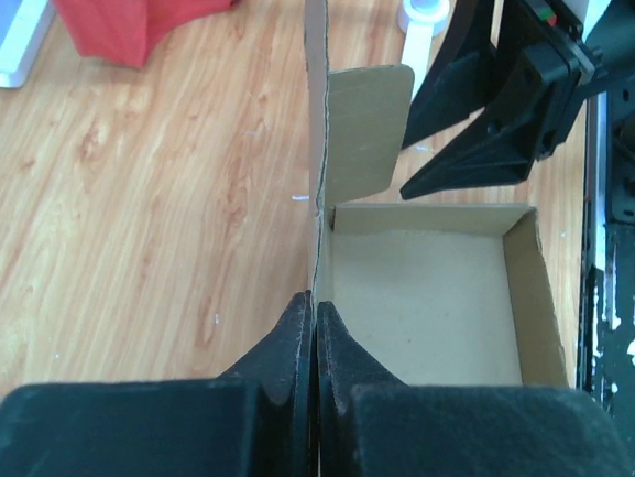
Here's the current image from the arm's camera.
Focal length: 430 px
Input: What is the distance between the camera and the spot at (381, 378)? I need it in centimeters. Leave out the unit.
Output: 8.0
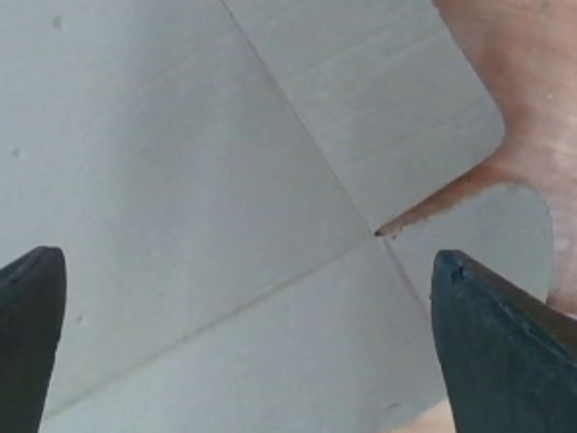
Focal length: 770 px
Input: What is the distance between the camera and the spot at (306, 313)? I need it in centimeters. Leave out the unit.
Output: 27.3
